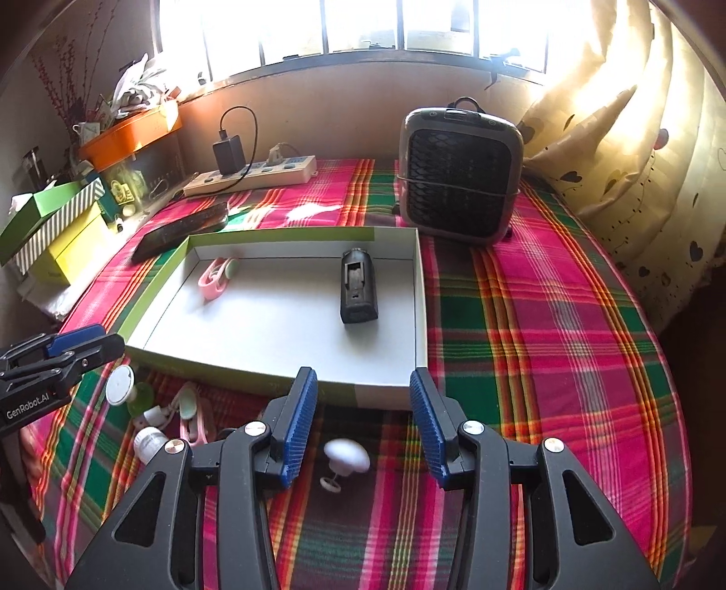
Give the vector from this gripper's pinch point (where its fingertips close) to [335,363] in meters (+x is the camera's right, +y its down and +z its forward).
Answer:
(-0.018, 0.004, 0.058)

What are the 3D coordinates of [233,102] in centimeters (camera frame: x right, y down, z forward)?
(-27.5, -43.6, 44.2)

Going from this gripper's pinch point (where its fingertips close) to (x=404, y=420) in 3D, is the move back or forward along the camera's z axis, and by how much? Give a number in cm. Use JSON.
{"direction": "forward", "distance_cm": 2.9}

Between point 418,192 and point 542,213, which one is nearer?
point 418,192

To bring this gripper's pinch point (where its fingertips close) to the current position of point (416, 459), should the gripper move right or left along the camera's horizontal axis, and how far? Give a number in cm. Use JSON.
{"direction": "right", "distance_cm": 3.1}

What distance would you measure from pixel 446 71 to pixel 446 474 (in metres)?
0.553

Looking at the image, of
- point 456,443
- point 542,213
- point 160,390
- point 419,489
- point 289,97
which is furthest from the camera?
point 289,97

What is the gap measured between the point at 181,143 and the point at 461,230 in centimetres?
68.8

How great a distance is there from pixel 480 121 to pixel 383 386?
0.732ft

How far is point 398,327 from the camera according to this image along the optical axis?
8.04 inches

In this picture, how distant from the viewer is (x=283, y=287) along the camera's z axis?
9.47 inches

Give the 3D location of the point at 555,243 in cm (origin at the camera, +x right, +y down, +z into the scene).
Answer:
(24.0, -7.6, 27.9)

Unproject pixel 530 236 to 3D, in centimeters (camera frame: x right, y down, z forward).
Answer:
(20.6, -8.3, 28.8)

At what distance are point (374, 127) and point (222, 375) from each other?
50.1 centimetres

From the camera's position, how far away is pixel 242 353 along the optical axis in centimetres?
19.5

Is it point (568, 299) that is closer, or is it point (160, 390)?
point (160, 390)

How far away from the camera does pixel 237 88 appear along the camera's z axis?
16.48 inches

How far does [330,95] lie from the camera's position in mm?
423

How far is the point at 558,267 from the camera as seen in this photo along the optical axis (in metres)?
0.246

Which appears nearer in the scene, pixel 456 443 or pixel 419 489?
pixel 456 443

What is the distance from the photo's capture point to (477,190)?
219 millimetres

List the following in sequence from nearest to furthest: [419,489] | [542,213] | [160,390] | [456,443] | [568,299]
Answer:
1. [456,443]
2. [419,489]
3. [160,390]
4. [568,299]
5. [542,213]

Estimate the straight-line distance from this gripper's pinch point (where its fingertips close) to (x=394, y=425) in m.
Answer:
0.049

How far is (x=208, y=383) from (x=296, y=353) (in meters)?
0.069

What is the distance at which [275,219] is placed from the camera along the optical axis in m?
0.327

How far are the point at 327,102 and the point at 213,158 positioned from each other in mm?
311

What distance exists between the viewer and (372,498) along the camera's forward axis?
127 mm
